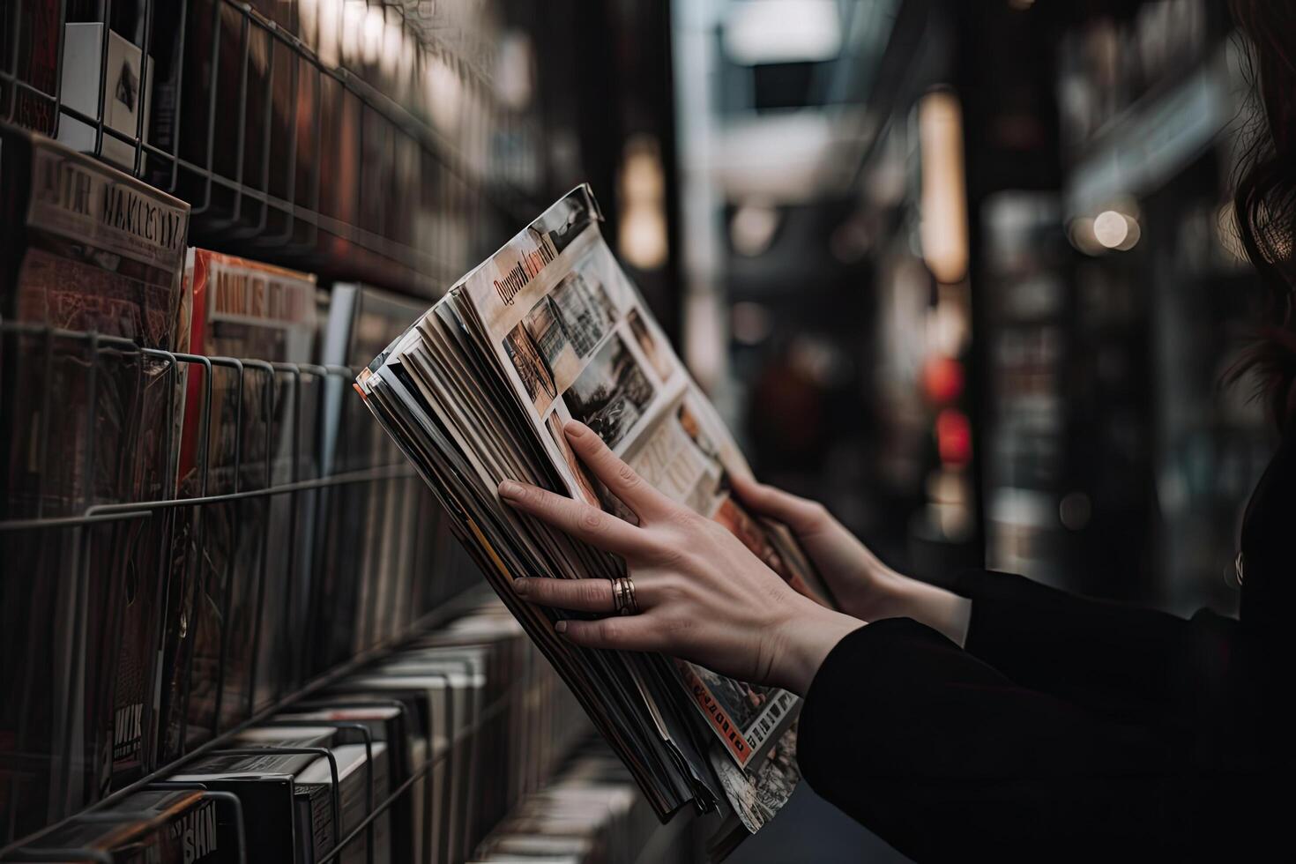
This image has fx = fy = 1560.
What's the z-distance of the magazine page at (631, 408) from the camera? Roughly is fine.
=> Roughly 724 mm
